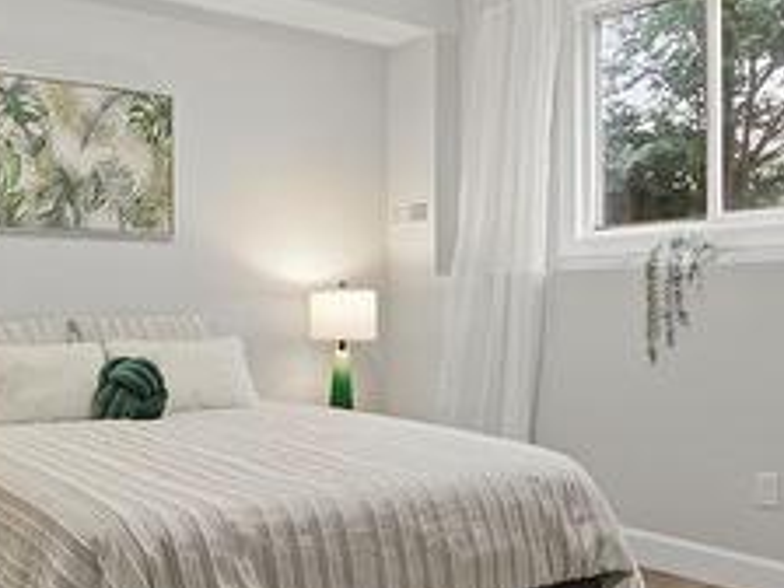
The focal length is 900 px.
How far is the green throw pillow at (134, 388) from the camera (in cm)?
336.0
